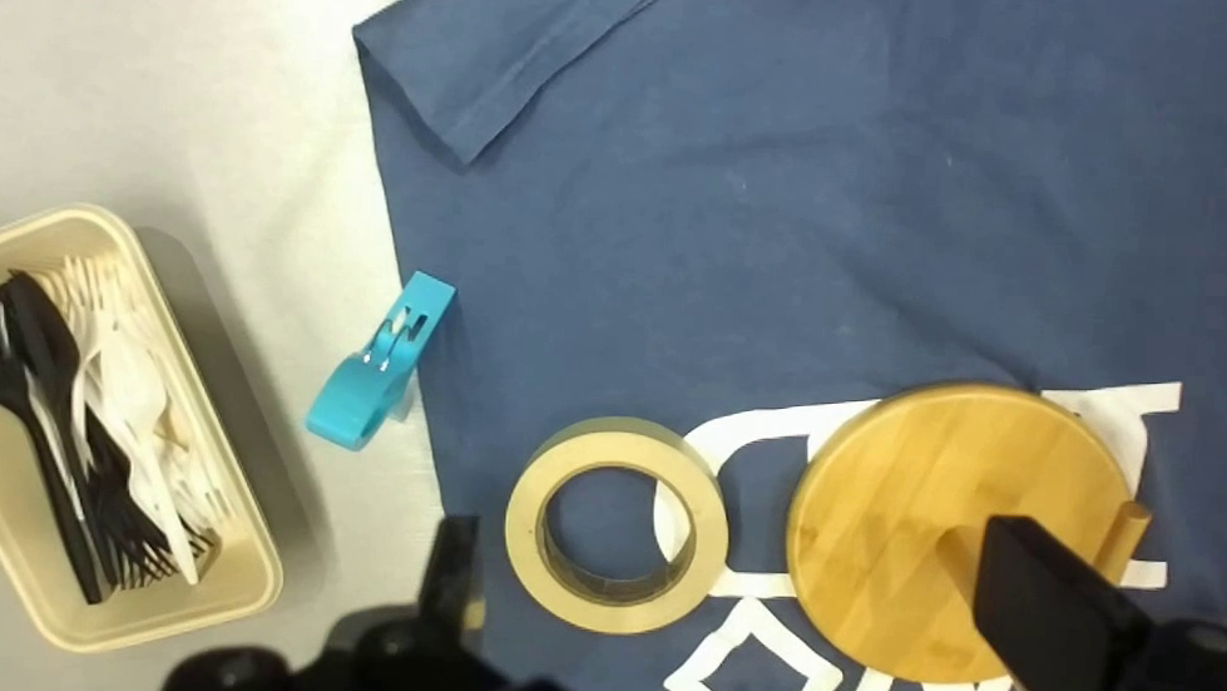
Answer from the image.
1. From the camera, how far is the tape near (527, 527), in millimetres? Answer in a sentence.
The z-distance from the camera to the tape near (527, 527) is 475mm.
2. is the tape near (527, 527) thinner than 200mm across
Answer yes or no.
yes
